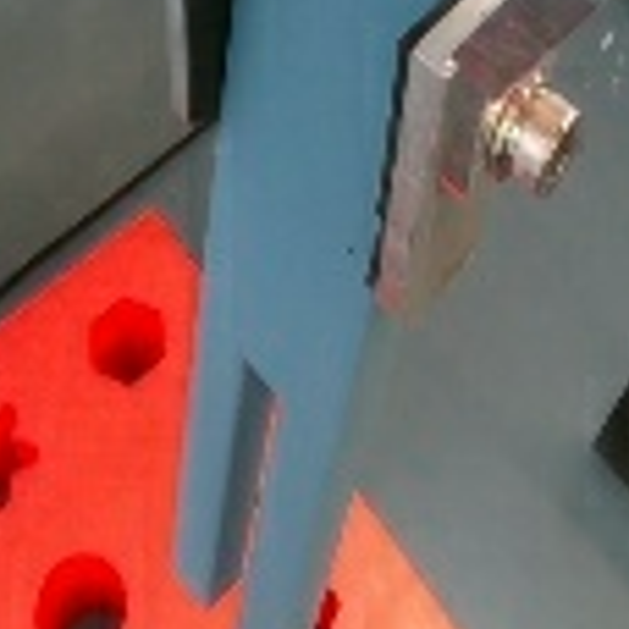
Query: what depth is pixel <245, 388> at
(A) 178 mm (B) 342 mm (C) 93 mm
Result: A
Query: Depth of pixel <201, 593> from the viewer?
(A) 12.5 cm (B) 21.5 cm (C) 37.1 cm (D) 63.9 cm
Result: B
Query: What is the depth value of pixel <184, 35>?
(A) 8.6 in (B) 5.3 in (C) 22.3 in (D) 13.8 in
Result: B
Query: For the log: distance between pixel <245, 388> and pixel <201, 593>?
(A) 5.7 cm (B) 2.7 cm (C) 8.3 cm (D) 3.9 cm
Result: A
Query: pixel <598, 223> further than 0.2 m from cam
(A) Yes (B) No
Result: A
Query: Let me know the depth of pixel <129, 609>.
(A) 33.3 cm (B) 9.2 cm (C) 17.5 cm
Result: A
